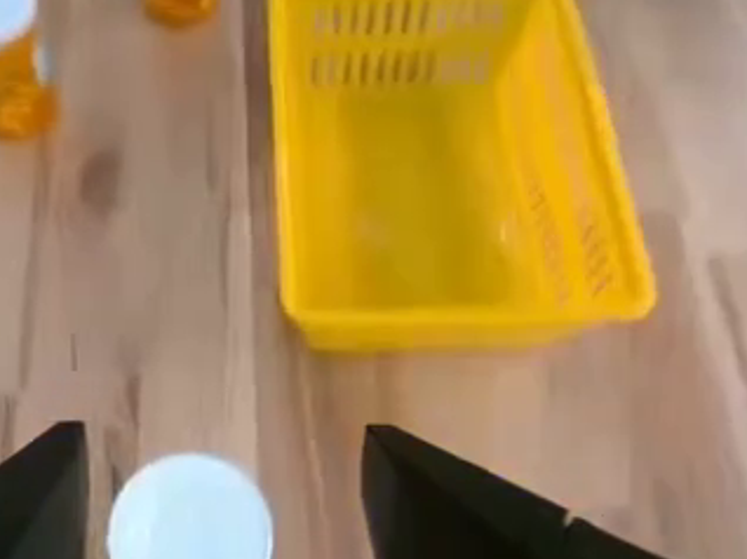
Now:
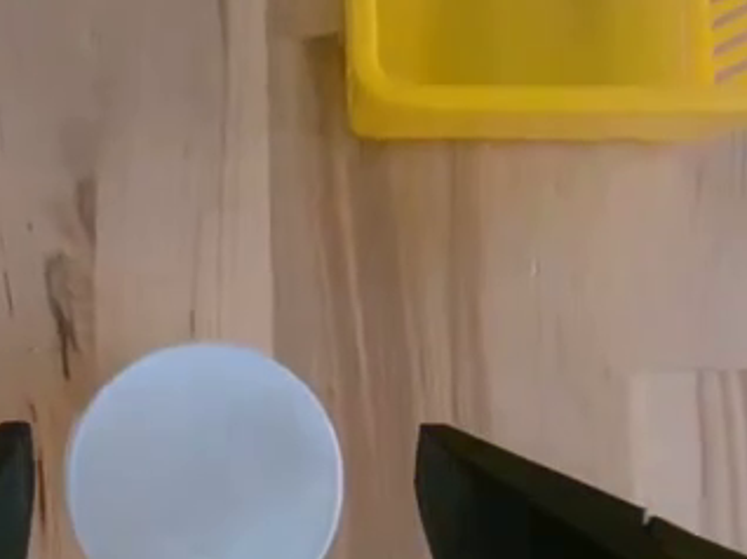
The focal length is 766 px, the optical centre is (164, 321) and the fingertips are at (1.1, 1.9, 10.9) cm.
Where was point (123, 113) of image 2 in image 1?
[158, 339]
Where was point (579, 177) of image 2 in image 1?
[466, 377]
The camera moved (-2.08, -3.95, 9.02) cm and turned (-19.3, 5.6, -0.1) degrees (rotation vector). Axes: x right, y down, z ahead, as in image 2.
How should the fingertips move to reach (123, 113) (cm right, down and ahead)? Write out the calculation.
In image 1: (158, 339)
Lens distortion: small
Corrected for the turn = (158, 339) rotated by (19.3, -5.6, 0.1) degrees = (80, 72)
Disparity in x = 80 - 123 = -43 px
Pixels from centre = 80 - 164 = -84 px
Depth = (focal length × move right - pixels from centre × move ahead) / disparity = (766 × (-2.08) - (-84) × 9.02) / (-43) = (-1593.28 - (-757.68)) / (-43) = -835.6 / (-43) = 19.4 cm
Right of the camera = (x - centre x) × depth / focal length = (123 - 164) × 19.4 / 766 = -1.0 cm
Down from the camera = (y - centre y) × depth / focal length = (113 - 321) × 19.4 / 766 = -5.3 cm
Offset = (right, down, depth) - fingertips = (-1.0, -5.3, 19.4) - (1.1, 1.9, 10.9) = (-2.1, -7.2, 8.5) cm
Would closing now pinch that exact spot? no
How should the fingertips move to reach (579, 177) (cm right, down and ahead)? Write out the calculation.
In image 1: (466, 377)
Lens distortion: small
Corrected for the turn = (466, 377) rotated by (19.3, -5.6, 0.1) degrees = (390, 117)
Disparity in x = 390 - 579 = -189 px
Pixels from centre = 390 - 164 = 226 px
Depth = (focal length × move right - pixels from centre × move ahead) / disparity = (766 × (-2.08) - 226 × 9.02) / (-189) = (-1593.28 - 2038.52) / (-189) = -3631.8 / (-189) = 19.2 cm
Right of the camera = (x - centre x) × depth / focal length = (579 - 164) × 19.2 / 766 = 10.4 cm
Down from the camera = (y - centre y) × depth / focal length = (177 - 321) × 19.2 / 766 = -3.6 cm
Offset = (right, down, depth) - fingertips = (10.4, -3.6, 19.2) - (1.1, 1.9, 10.9) = (9.3, -5.5, 8.3) cm
Would closing now pinch that exact spot? no
